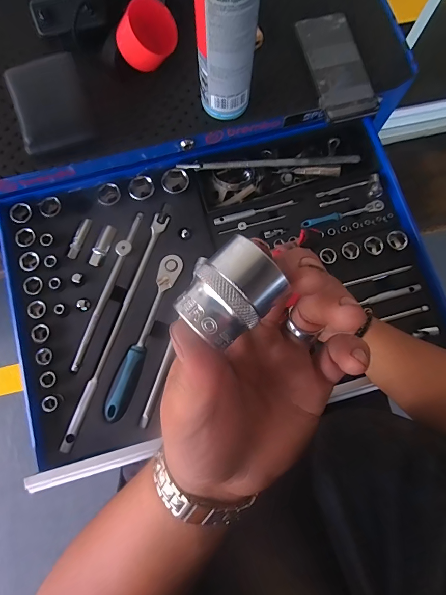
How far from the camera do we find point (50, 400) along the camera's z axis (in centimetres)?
44.3

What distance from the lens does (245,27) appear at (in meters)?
0.34

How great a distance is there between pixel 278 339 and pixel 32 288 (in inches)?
16.90

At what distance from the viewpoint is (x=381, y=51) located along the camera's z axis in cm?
50.1

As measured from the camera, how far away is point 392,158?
150.3 centimetres

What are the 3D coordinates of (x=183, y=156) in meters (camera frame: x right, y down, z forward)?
(-0.058, -0.207, 0.494)

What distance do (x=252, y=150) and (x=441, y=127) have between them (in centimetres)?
142.6

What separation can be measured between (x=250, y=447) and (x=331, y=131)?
1.677ft

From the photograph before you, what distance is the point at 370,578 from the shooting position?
0.615 ft

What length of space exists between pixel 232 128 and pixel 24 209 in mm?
321

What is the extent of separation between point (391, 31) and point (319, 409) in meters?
0.56

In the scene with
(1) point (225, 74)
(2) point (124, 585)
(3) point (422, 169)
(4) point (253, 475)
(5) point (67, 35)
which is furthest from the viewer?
(3) point (422, 169)

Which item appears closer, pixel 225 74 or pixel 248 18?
pixel 248 18

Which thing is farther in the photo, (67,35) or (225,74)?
(67,35)

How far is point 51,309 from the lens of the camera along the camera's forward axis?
18.58 inches

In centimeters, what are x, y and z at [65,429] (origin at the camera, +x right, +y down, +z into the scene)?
(-21.1, 17.7, 45.2)

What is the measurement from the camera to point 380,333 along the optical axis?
0.39 metres

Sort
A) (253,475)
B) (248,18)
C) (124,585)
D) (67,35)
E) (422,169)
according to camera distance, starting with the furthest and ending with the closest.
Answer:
1. (422,169)
2. (67,35)
3. (248,18)
4. (124,585)
5. (253,475)

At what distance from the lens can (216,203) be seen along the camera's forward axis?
0.53 meters

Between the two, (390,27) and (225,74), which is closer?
(225,74)

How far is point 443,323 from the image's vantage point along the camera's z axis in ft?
1.56

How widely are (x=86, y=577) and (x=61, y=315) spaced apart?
321mm

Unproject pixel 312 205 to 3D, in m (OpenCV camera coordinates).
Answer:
(0.137, -0.141, 0.514)
